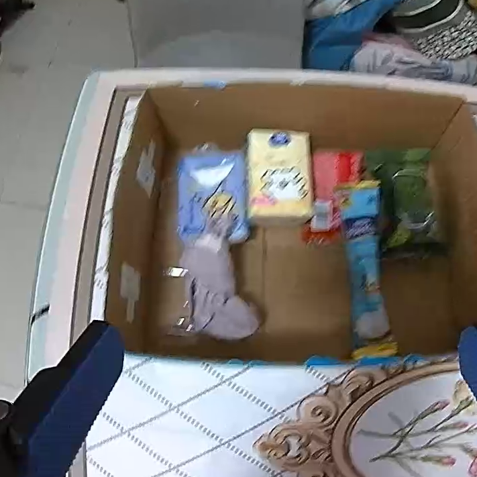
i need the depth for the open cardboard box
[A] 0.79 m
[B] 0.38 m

[B]

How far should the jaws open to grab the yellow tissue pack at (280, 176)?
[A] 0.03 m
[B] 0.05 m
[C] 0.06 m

[C]

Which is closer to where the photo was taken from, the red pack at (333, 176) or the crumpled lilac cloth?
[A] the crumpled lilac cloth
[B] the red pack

[A]

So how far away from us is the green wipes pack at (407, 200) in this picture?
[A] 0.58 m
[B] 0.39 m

[B]

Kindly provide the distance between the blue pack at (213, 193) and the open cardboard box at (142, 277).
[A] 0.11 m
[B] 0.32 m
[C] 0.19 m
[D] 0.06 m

[A]

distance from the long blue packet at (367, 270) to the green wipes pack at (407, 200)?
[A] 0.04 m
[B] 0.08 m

[B]

